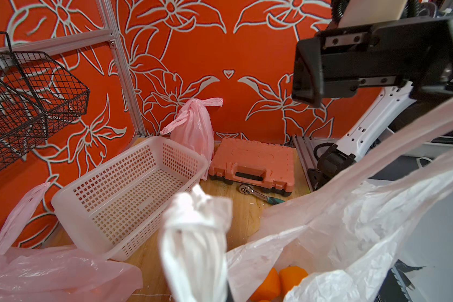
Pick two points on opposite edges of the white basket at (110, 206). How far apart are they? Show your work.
Actual span ≈ 36.9 cm
Edges: (74, 243), (176, 142)
Span in pixels = √((176 - 74)² + (243 - 142)²) = 144 px
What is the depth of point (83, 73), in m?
0.59
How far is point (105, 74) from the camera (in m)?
0.68
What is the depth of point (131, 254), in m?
0.43
